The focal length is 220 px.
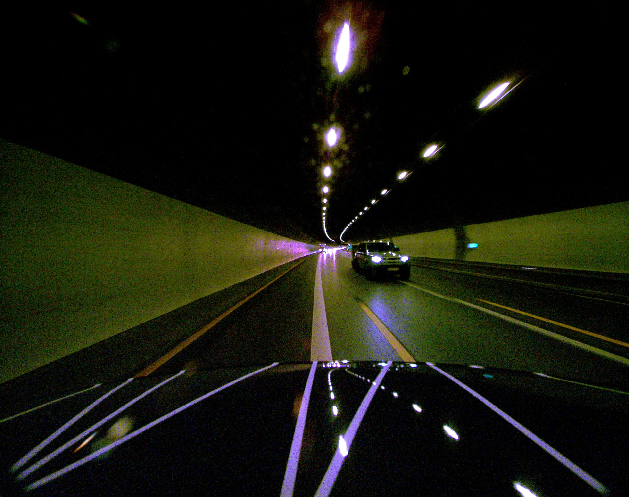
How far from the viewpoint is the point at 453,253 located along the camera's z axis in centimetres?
2073

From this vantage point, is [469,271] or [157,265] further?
[469,271]

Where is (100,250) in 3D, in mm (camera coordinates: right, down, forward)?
(-4067, -17, 4178)

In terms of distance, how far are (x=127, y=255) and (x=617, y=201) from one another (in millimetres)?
17382

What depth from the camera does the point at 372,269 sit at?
39.1 feet

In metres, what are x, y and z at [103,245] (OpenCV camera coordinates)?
(-4.06, -0.11, 4.23)

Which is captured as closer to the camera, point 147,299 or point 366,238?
point 147,299

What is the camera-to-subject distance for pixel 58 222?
11.4ft

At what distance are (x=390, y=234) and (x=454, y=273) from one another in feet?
93.8

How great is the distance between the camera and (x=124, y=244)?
4.68 m

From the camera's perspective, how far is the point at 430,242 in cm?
2545

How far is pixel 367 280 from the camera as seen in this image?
34.5 ft

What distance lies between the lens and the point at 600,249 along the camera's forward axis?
9964 millimetres

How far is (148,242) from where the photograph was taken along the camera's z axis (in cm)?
535

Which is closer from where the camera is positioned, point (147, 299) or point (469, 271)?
point (147, 299)

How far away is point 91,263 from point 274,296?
16.0ft

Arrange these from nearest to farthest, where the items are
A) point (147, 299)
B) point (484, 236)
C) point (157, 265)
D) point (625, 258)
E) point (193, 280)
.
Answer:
point (147, 299), point (157, 265), point (193, 280), point (625, 258), point (484, 236)

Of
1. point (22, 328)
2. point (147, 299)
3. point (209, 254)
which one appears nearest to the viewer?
point (22, 328)

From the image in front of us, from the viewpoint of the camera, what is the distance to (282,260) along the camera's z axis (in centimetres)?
2347

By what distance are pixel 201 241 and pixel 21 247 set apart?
4.68 m

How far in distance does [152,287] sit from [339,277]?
8534 mm

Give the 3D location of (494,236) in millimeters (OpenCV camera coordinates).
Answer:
(12992, -1055, 16042)

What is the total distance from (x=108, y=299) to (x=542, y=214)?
18790mm
